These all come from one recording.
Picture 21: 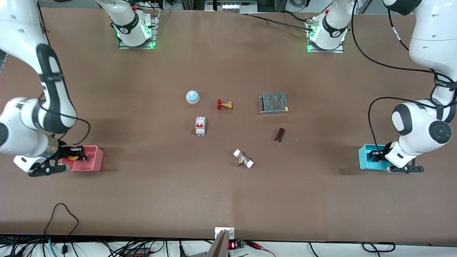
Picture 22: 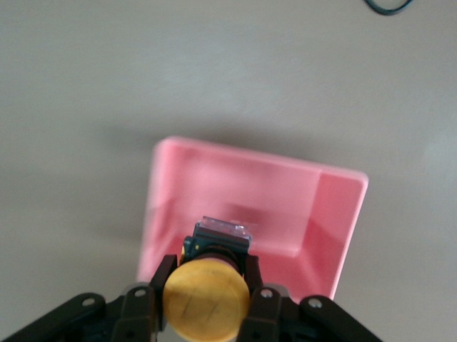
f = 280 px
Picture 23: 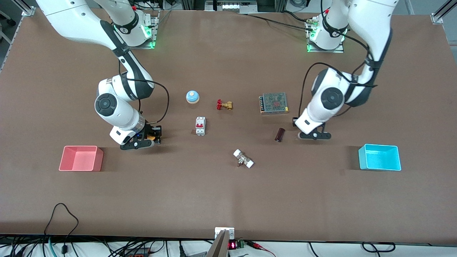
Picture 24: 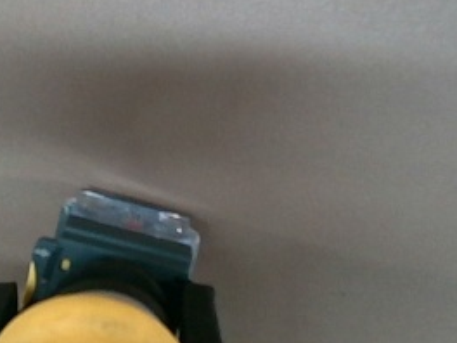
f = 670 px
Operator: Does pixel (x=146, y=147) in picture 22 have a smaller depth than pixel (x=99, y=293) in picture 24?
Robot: no
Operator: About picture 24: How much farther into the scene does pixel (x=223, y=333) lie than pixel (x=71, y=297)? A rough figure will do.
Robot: around 80 millimeters
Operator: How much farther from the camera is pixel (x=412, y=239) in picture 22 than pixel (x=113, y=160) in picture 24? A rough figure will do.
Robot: 77 millimeters
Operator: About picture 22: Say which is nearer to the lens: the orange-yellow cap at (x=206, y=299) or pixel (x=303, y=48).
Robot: the orange-yellow cap at (x=206, y=299)
